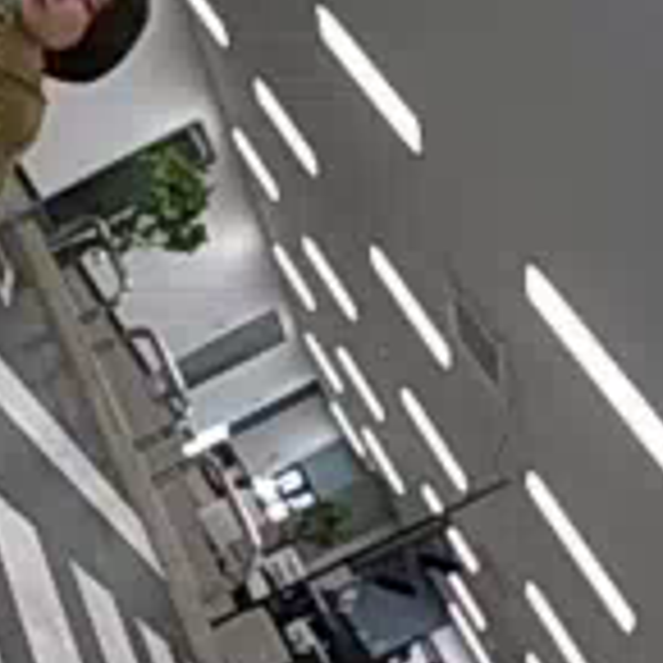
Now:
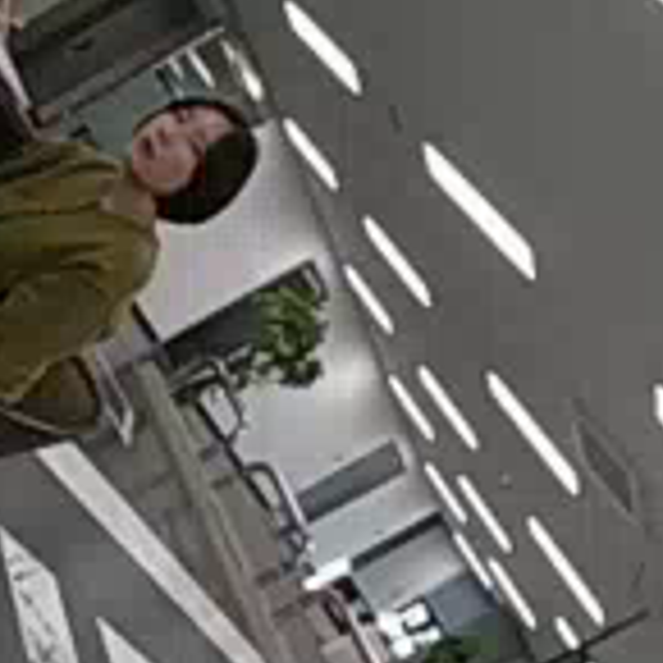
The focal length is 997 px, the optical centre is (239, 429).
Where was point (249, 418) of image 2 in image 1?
[131, 282]
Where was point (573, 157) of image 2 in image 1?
[464, 31]
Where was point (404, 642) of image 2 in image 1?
[278, 506]
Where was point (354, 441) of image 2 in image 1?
[236, 308]
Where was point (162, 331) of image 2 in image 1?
[42, 188]
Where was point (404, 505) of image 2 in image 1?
[283, 373]
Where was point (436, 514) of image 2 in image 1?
[314, 382]
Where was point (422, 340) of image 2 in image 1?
[307, 209]
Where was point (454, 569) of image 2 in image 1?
[329, 436]
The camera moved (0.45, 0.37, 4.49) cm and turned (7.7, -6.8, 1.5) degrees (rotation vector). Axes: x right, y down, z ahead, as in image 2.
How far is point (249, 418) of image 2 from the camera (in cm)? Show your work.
Same point in image 1: (131, 282)
Lens distortion: small
Corrected for the turn = (131, 282) rotated by (-7.7, 6.8, -1.5) degrees = (248, 419)
Disparity in x = 248 - 249 = -1 px, too small to triangulate
Depth by eye ~ 808.7 cm
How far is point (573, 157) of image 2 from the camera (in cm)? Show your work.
Same point in image 1: (464, 31)
Lens distortion: small
Corrected for the turn = (464, 31) rotated by (-7.7, 6.8, -1.5) degrees = (571, 162)
Disparity in y = 162 - 157 = 5 px, too small to triangulate
Depth by eye ~ 454.3 cm
